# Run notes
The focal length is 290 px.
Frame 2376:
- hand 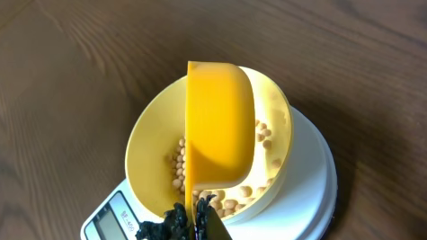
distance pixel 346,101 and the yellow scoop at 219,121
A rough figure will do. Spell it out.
Eight inches

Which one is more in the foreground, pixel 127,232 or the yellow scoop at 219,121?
The yellow scoop at 219,121

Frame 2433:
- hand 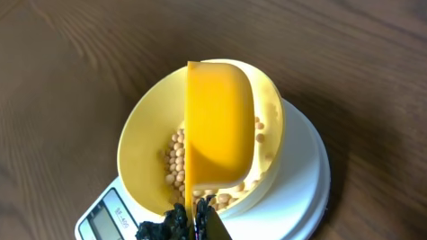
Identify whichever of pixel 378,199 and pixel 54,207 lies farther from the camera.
Pixel 54,207

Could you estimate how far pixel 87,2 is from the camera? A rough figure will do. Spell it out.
Twenty-two inches

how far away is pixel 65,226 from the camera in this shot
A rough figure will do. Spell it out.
Eleven inches

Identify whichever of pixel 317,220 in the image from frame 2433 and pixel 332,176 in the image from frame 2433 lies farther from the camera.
Pixel 332,176 in the image from frame 2433

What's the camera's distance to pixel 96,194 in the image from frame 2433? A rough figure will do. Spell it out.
Twelve inches

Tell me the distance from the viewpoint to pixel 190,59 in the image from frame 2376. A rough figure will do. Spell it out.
Fifteen inches

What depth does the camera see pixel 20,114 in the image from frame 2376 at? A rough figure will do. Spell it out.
Eighteen inches

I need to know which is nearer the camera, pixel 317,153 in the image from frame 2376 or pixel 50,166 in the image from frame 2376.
Pixel 317,153 in the image from frame 2376

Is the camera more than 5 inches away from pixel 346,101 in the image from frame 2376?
Yes

